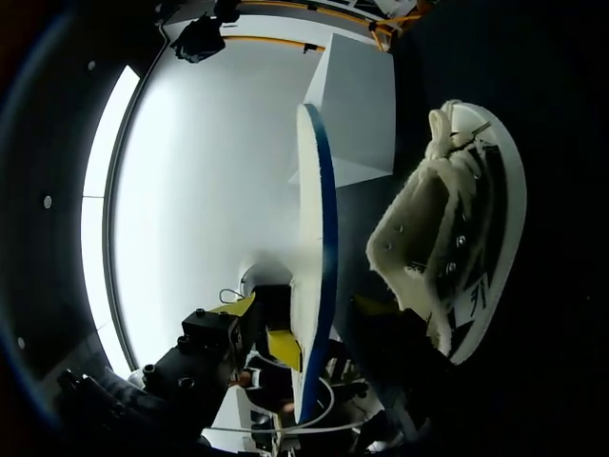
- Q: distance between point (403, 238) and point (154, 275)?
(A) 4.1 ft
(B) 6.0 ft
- (B) 6.0 ft
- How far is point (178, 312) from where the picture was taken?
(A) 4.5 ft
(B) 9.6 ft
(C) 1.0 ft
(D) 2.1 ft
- (A) 4.5 ft
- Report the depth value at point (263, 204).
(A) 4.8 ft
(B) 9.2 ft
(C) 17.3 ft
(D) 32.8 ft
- (A) 4.8 ft
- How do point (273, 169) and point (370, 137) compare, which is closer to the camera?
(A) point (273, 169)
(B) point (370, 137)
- (B) point (370, 137)
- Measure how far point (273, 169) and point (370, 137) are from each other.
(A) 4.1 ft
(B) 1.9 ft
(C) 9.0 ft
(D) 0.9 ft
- (A) 4.1 ft
